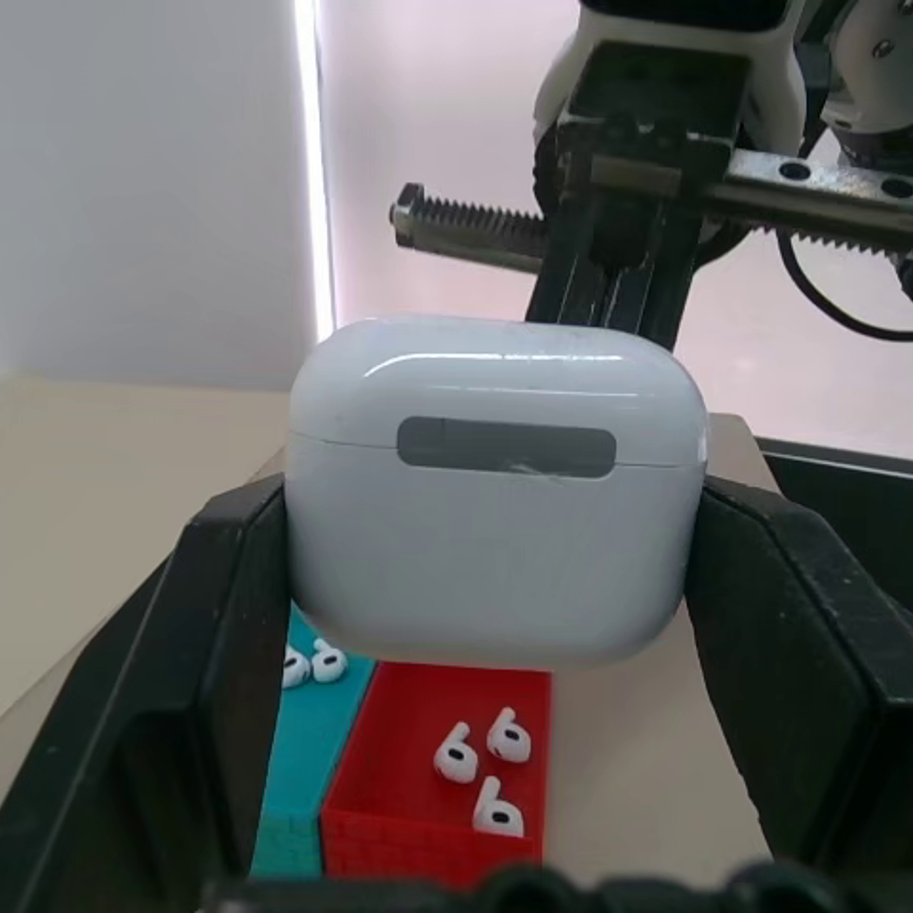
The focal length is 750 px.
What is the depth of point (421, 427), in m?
0.09
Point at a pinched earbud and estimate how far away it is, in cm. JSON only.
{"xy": [497, 816], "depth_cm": 26.6}
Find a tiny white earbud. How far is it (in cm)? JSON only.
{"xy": [455, 761], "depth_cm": 28.9}
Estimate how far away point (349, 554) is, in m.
0.09
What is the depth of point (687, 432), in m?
0.09
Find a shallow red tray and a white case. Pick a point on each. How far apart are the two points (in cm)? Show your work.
Shallow red tray: pixel (396, 784), depth ~ 28.6 cm
White case: pixel (493, 484), depth ~ 8.8 cm
Offset across the image ~ 12.3 cm
Depth offset = 28.6 - 8.8 = 19.8 cm
Distance = sqrt(offset across the image**2 + depth offset**2) = sqrt(12.3**2 + 19.8**2) = 23.3 cm
